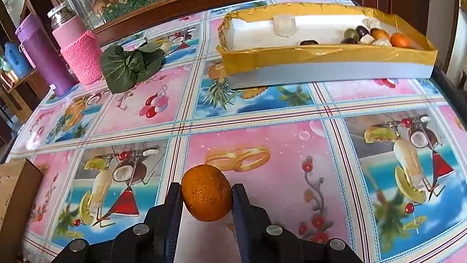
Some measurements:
The real width of the small orange near <204, 187> is roughly 3 centimeters.
The image puts the small orange near <204, 187> at a depth of 11 centimeters.
